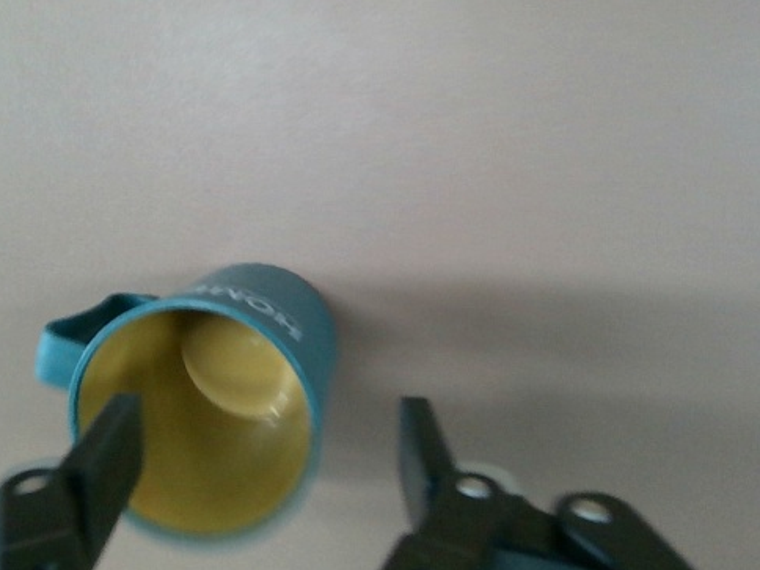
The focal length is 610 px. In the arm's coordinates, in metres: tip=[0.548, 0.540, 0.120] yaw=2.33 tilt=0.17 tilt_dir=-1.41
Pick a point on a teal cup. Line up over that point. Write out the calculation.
Teal cup: pixel (266, 317)
Where the gripper would land: (307, 359)
Error right in the image ≈ -0.010 m
Error up in the image ≈ 0.021 m
Image right, in the arm's axes = (cos(yaw), sin(yaw)) = (cos(2.33), sin(2.33)) = (-0.688, 0.725)
Image up, in the arm's axes = (-sin(yaw), cos(yaw)) = (-0.725, -0.688)
Move = error right * image right + error up * image up = -0.010 * (-0.688, 0.725) + 0.021 * (-0.725, -0.688) = (-0.008, -0.022) m
Target = tip + move = (0.548, 0.540) + (-0.008, -0.022) = (0.540, 0.518) m
Distance to move = sqrt((-0.008)^2 + (-0.022)^2) = 0.023 m
Lined up already (within 0.02 m)? 0.023 >= 0.02, so no
